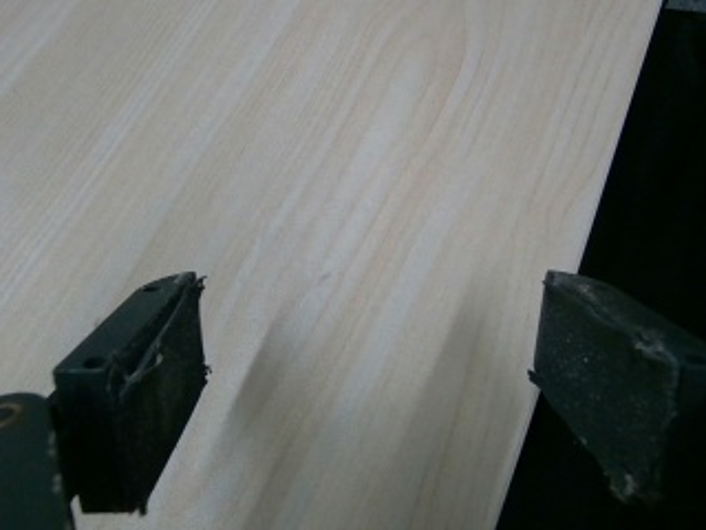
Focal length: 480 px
Point (691, 495) lies at roughly 6.9 cm from the camera.
Along the camera's viewing axis, the table near (307, 199) is 13.7 cm out.
Point (651, 204) and point (329, 71) differ in depth, and the closer of them is point (651, 204).
The distance from the camera to point (471, 133) is 14.2 cm.
The camera sees point (581, 374) at a depth of 8.2 cm.
